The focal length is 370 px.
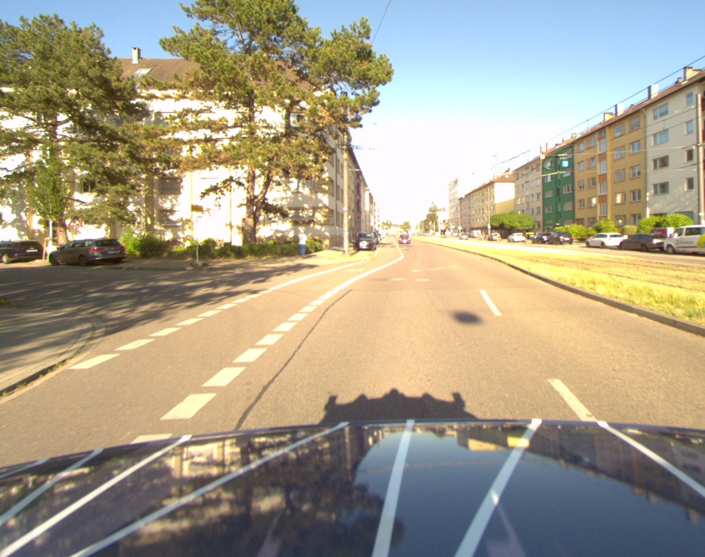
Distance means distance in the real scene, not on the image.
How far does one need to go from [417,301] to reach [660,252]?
92.1 feet

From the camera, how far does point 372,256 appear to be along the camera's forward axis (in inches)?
1108

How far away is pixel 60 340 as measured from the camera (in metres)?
7.56

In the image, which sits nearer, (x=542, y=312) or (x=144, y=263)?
(x=542, y=312)

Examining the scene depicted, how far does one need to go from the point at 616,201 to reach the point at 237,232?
45.1 m

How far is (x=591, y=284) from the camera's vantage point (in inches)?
381

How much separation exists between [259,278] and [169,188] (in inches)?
1111

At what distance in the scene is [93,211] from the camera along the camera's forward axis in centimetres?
3226

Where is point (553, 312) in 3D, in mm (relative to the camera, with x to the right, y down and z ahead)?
(4174, 724, 7275)

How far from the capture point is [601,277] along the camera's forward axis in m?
11.1

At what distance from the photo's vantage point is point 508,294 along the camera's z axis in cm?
959

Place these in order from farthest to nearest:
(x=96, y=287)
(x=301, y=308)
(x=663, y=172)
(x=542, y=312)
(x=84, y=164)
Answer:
(x=663, y=172) > (x=84, y=164) > (x=96, y=287) > (x=301, y=308) > (x=542, y=312)

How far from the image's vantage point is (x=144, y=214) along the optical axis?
1527 inches

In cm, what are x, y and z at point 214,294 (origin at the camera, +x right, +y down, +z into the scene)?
(-390, 39, 1189)

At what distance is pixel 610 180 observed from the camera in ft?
140

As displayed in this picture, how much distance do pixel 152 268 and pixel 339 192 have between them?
2606 centimetres

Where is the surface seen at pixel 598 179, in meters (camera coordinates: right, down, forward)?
(33.90, -13.34, 45.56)

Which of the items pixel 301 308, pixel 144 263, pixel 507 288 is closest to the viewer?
pixel 301 308

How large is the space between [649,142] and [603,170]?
29.6 ft

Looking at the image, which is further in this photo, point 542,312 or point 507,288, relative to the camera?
point 507,288

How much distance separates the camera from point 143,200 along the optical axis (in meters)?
38.7

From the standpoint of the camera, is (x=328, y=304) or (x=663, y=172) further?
(x=663, y=172)

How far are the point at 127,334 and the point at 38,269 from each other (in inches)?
758
